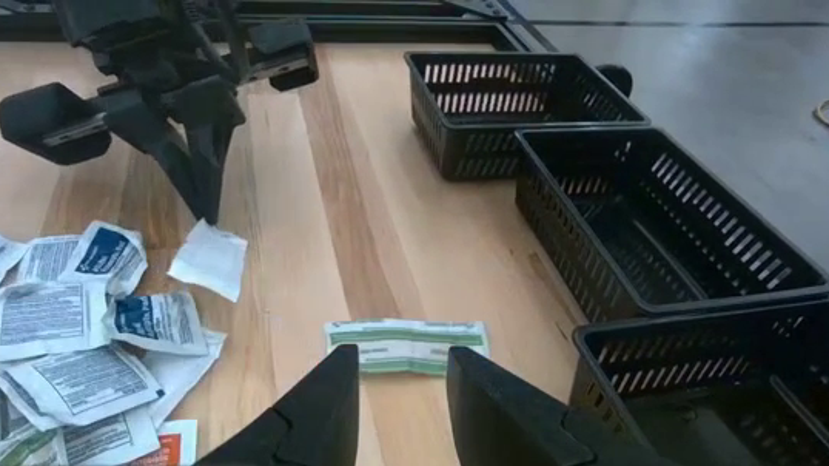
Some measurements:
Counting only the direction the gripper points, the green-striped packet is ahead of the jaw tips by 14.0 cm.
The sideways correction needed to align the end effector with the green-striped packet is 1.5 cm to the right.
